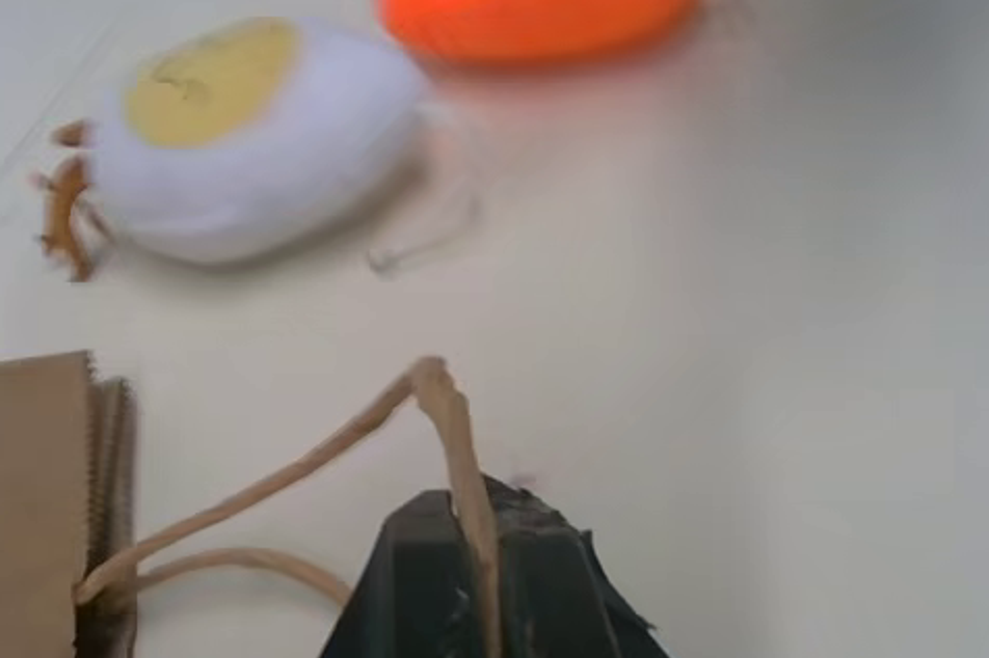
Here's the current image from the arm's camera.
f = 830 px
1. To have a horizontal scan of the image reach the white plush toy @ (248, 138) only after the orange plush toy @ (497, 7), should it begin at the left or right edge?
right
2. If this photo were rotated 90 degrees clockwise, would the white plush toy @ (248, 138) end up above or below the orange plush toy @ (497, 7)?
above
